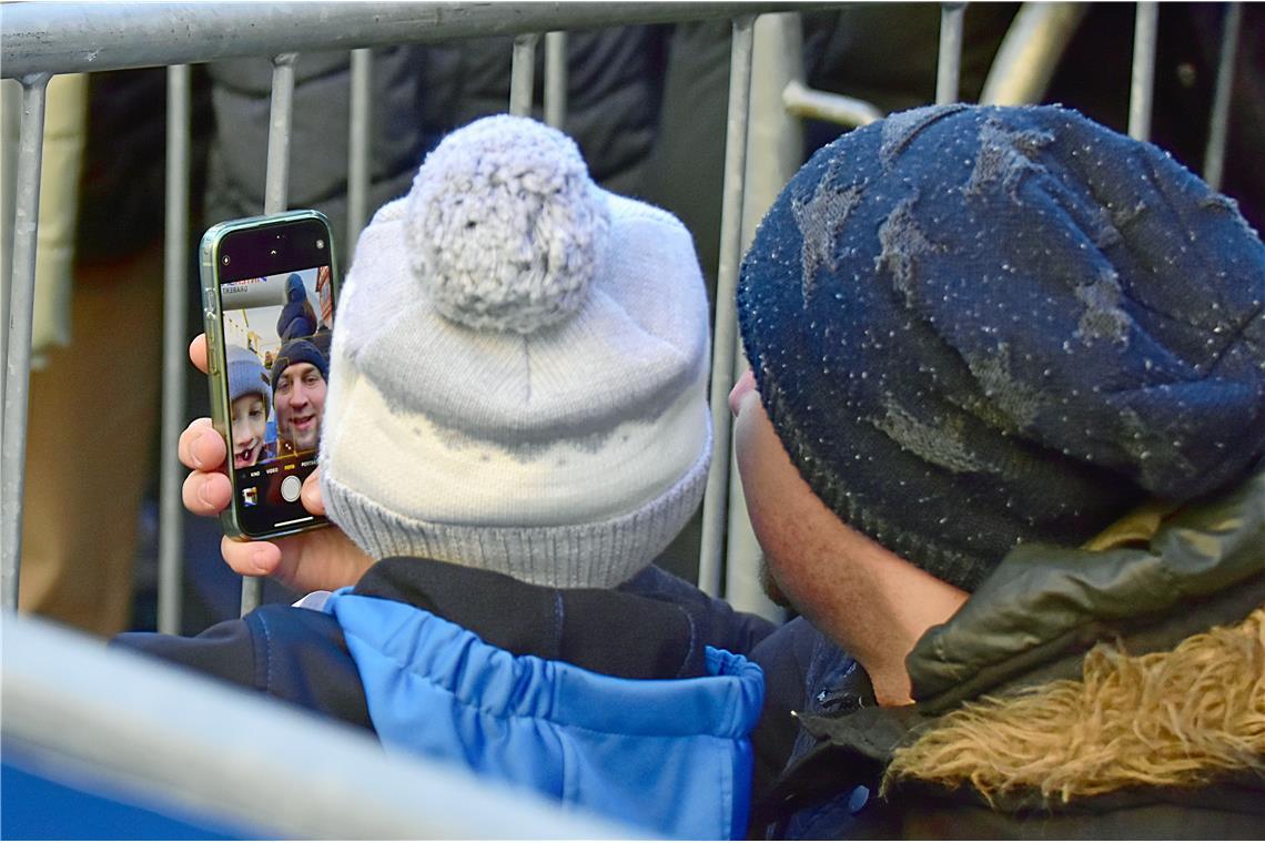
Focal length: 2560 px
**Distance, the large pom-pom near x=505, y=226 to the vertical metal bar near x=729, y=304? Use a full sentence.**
Measured in 3D, the distance from the large pom-pom near x=505, y=226 to the vertical metal bar near x=729, y=304 is 71 cm.

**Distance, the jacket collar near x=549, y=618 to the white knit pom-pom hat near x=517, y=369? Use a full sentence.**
Measured in 3D, the distance from the jacket collar near x=549, y=618 to the white knit pom-pom hat near x=517, y=369 is 14 cm.

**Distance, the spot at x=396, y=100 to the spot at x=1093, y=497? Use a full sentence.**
Measured in 3D, the distance from the spot at x=396, y=100 to the spot at x=1093, y=497 is 126 cm.

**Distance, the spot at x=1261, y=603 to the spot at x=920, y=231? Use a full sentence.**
Measured in 3D, the distance from the spot at x=1261, y=603 to the spot at x=920, y=231 is 28 cm.

